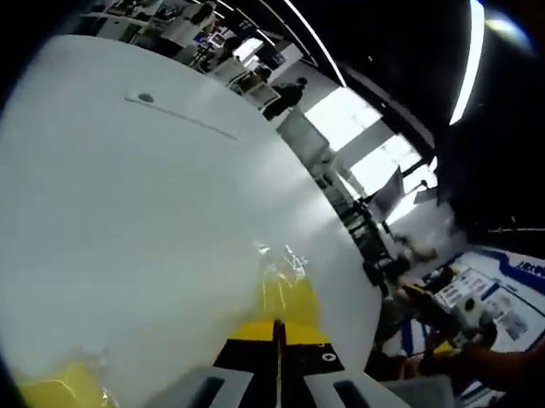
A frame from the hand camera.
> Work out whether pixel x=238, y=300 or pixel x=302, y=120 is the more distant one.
pixel x=302, y=120
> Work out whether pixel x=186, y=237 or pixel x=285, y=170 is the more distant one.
pixel x=285, y=170
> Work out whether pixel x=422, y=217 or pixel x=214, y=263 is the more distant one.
pixel x=422, y=217
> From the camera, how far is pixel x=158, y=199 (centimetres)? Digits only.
17
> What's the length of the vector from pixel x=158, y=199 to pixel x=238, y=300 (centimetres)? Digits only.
12
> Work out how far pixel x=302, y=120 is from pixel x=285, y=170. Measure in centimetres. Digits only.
87
